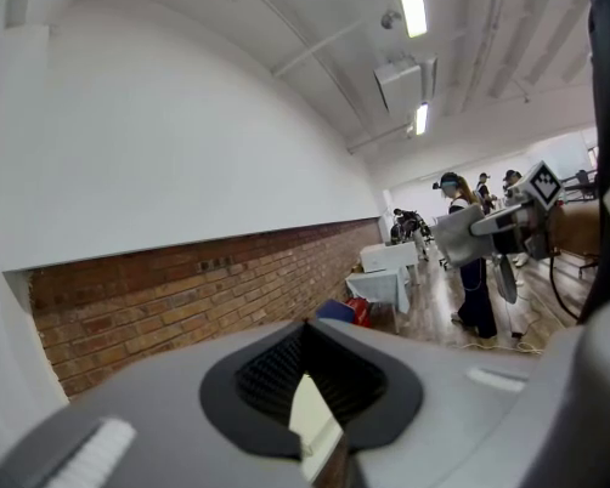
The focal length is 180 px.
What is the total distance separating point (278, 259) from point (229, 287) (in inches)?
17.26

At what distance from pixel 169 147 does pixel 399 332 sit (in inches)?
101.93

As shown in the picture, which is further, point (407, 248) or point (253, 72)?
point (407, 248)

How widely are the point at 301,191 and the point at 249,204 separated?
0.59 meters

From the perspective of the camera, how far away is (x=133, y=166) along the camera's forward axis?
0.47 meters

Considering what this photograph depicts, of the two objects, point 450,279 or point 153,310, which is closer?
point 153,310

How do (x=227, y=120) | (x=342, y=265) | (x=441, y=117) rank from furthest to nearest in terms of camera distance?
(x=441, y=117) > (x=342, y=265) > (x=227, y=120)

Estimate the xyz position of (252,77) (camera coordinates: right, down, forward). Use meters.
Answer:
(-0.431, -1.384, 1.141)

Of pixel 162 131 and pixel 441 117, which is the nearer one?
pixel 162 131

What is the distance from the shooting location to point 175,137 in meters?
0.62

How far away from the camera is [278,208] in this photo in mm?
1139

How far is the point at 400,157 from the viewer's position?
393.2cm

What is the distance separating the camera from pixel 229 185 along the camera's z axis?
2.751 ft

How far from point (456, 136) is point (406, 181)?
5.432 ft

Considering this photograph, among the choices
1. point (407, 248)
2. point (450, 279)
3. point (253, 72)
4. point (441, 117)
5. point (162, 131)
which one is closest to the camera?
point (162, 131)

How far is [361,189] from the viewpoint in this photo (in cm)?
324.2

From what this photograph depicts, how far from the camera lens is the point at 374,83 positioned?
2.02 m

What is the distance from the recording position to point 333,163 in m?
2.25

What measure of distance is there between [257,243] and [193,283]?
0.47 meters

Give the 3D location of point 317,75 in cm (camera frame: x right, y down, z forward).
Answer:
(16.1, -190.1, 160.1)

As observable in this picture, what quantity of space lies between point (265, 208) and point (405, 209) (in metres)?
4.57

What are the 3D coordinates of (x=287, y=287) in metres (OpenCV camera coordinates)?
(-0.124, 0.308, 1.281)

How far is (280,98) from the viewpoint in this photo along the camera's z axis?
4.732 ft
